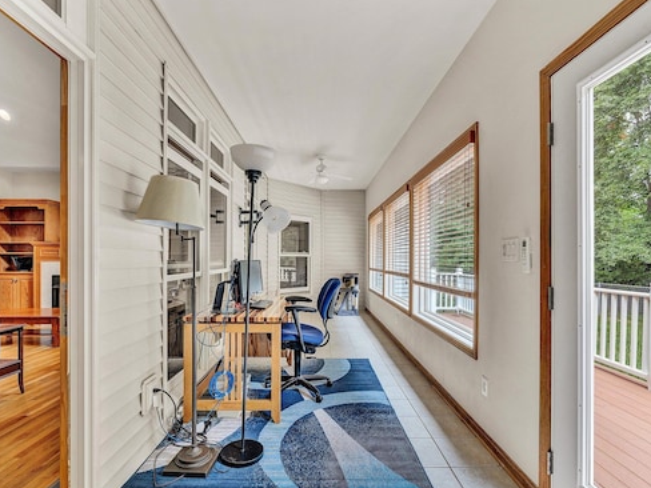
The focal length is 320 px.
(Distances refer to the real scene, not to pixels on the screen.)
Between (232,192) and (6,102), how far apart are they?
2427 millimetres

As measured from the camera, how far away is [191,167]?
2854 millimetres

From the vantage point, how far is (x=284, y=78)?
298 centimetres

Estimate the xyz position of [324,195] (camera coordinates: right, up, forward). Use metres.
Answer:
(0.01, 1.12, 7.52)

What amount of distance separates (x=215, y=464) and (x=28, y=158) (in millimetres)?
5360

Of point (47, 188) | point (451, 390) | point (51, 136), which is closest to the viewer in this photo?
point (451, 390)

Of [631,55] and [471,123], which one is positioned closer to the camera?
[631,55]

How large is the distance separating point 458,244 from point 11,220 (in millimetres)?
6662

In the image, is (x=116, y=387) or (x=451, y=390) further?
(x=451, y=390)

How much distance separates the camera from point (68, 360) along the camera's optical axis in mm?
1510

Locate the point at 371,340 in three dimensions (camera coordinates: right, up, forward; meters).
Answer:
(0.70, -1.45, 4.73)

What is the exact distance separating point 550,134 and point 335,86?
2.10 meters

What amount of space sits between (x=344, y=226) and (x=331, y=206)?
56 centimetres

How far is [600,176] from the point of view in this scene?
1.32m

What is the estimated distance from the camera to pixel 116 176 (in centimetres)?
175

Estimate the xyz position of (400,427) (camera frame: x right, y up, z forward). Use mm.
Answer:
(553, -1330, 2261)

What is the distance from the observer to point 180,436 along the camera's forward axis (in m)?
2.19

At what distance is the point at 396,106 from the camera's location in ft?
11.4

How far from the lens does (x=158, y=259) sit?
216 centimetres

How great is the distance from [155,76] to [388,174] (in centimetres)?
375

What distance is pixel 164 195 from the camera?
1.74 meters

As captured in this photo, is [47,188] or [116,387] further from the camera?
[47,188]

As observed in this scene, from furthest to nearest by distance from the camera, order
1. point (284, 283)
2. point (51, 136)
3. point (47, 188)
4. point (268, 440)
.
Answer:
point (284, 283), point (47, 188), point (51, 136), point (268, 440)
